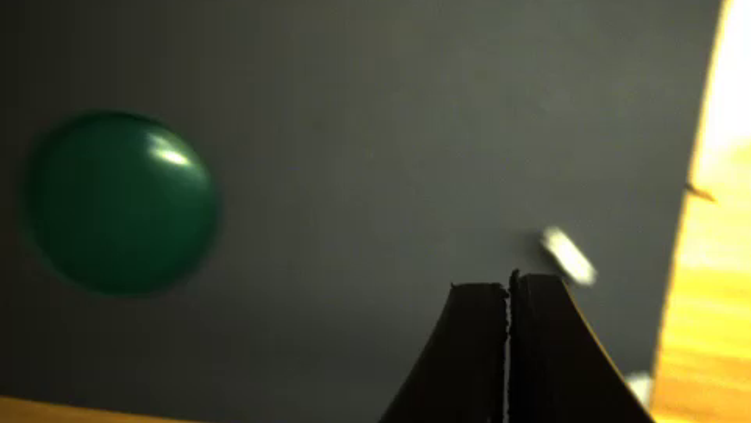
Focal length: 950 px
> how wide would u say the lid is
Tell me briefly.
6.5 centimetres or so.
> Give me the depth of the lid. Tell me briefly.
Depth: 34.4 centimetres.
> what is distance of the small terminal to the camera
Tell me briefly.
Its depth is about 36.1 centimetres.
